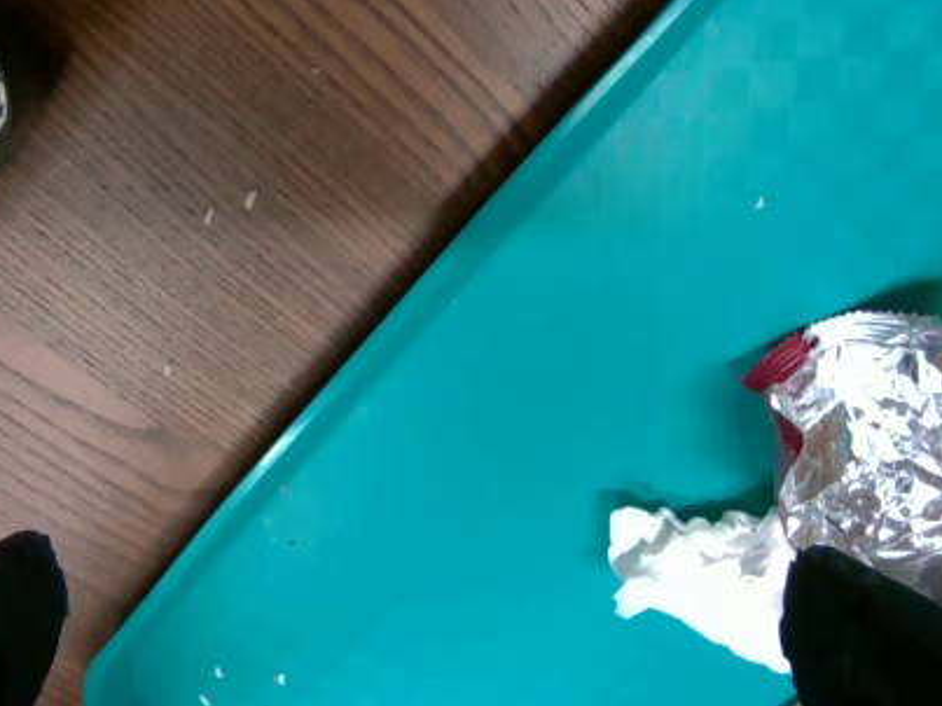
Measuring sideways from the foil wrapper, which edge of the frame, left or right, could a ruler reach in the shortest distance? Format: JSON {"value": "right"}
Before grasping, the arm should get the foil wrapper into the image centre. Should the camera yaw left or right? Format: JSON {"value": "right"}
